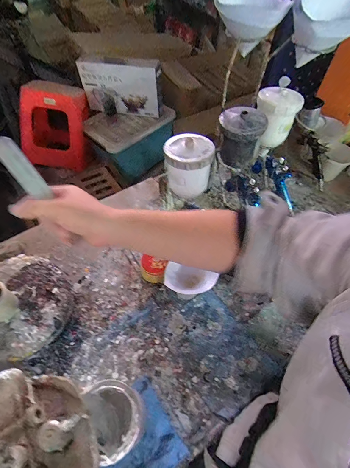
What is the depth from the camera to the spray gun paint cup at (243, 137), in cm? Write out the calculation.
Edge pixels: (242, 106), (242, 168)
Physical span across the view ≈ 15.0 cm
Apparent span = 168 - 106 = 62 px
Focal length ≈ 260 px
Depth = focal length · physical span / apparent span = 260 · 15.0 / 62 = 62.9 cm
